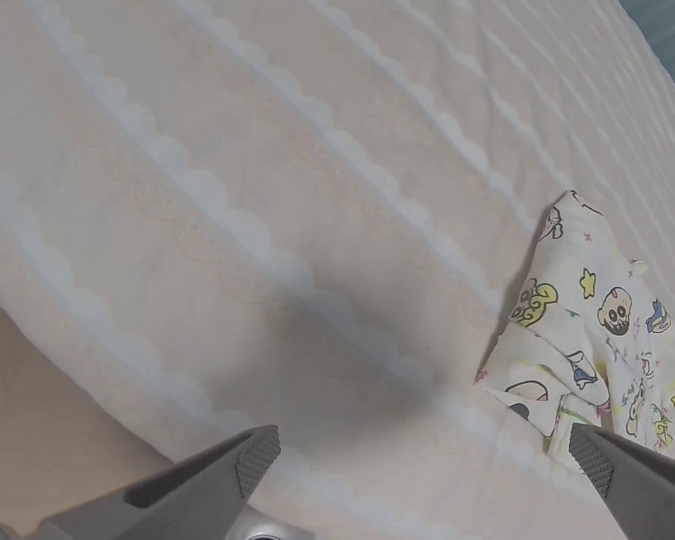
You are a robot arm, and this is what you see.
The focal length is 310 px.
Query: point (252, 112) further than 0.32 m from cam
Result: No
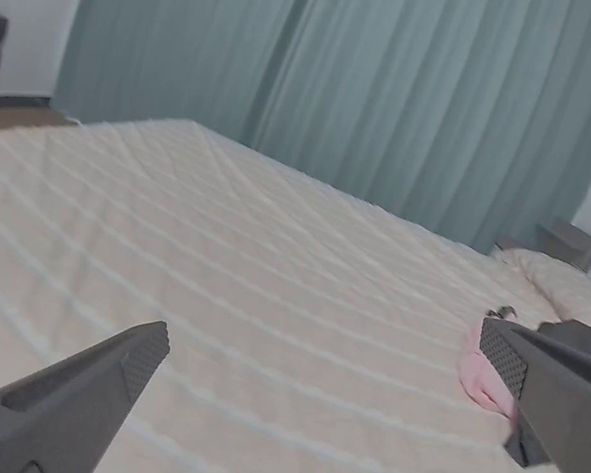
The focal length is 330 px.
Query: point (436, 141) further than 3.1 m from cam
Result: No
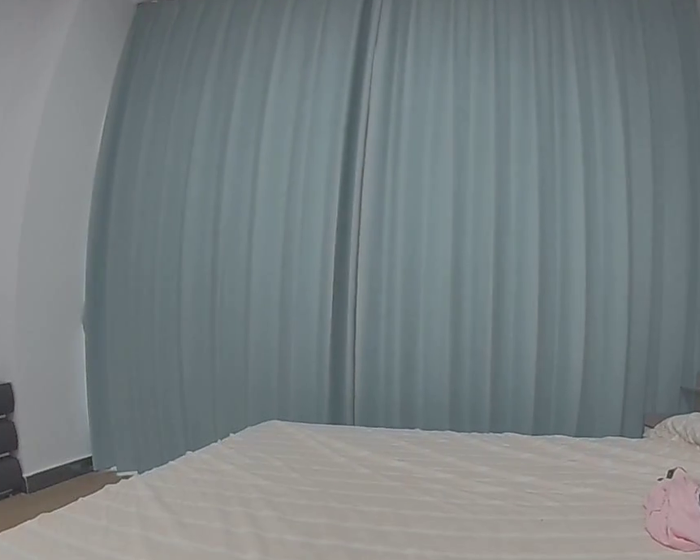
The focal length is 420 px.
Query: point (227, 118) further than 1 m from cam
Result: Yes
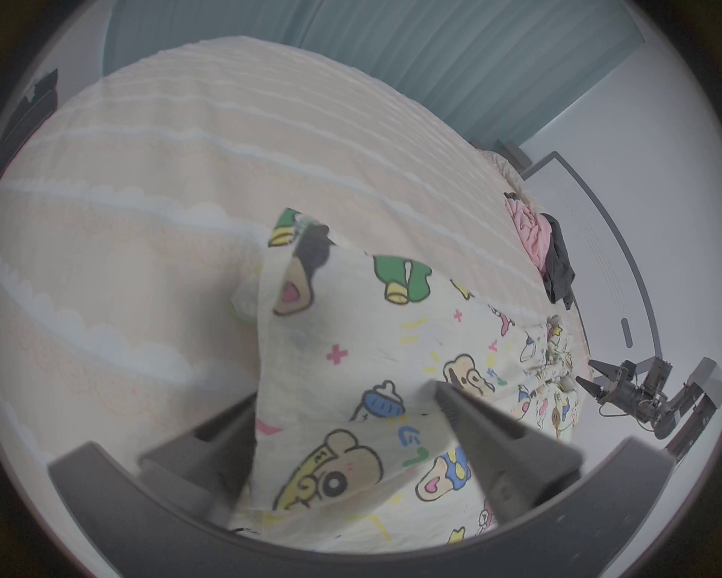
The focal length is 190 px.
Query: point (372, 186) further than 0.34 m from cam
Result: No
